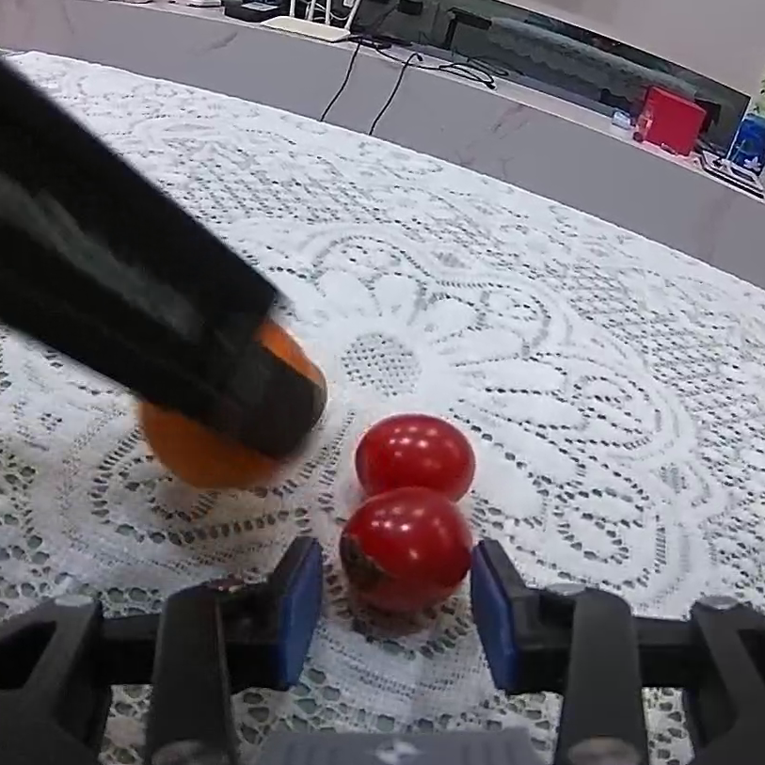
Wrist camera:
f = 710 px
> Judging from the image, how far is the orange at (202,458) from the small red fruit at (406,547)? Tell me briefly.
From the orange at (202,458) to the small red fruit at (406,547) it is 4.7 cm.
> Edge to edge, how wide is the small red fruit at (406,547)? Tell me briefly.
For the small red fruit at (406,547), the width is 2.8 cm.
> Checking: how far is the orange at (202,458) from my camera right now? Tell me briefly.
Measured from the camera, the orange at (202,458) is 14.5 cm away.
